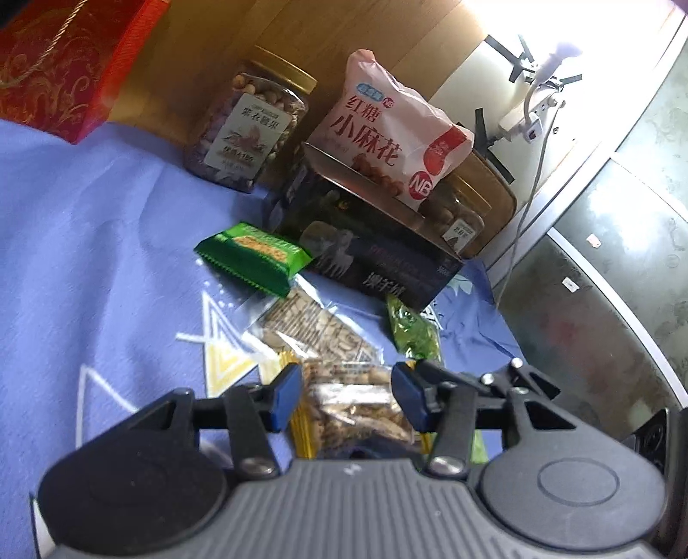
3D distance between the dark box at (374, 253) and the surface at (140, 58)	37.2 cm
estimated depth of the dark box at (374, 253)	30.5 cm
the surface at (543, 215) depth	65.9 cm
